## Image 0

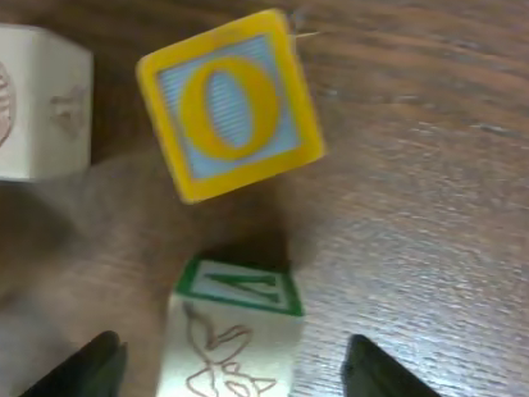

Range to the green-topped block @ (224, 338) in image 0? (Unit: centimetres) 8.9 centimetres.
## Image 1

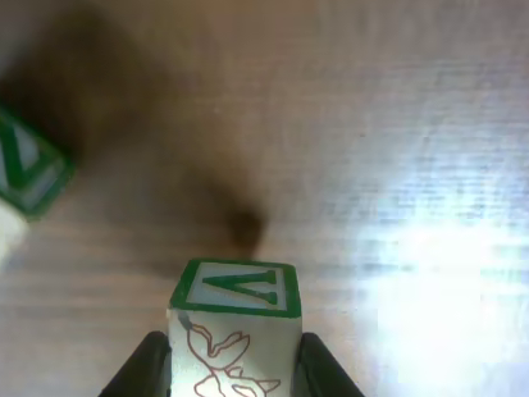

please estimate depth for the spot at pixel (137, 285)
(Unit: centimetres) 13.3 centimetres.
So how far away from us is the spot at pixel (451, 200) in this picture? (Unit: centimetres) 12.2 centimetres.
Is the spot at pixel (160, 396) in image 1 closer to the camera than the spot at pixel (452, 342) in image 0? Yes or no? Yes.
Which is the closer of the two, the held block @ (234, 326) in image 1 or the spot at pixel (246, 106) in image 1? The held block @ (234, 326) in image 1.
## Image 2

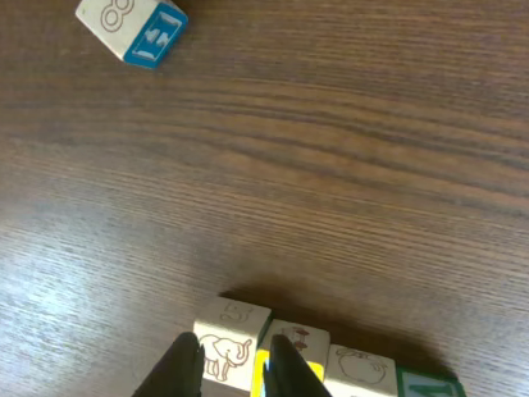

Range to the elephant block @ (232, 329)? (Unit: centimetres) 18.5 centimetres.
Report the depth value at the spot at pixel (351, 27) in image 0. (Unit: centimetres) 11.0 centimetres.
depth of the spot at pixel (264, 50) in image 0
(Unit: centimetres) 7.9 centimetres.
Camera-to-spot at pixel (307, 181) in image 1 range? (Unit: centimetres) 11.7 centimetres.
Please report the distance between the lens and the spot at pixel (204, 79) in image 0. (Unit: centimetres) 8.0 centimetres.
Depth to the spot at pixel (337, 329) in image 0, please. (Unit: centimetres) 12.3 centimetres.
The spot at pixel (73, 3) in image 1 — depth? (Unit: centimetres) 9.2 centimetres.
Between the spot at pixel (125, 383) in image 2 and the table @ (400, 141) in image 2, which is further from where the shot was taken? The spot at pixel (125, 383) in image 2.
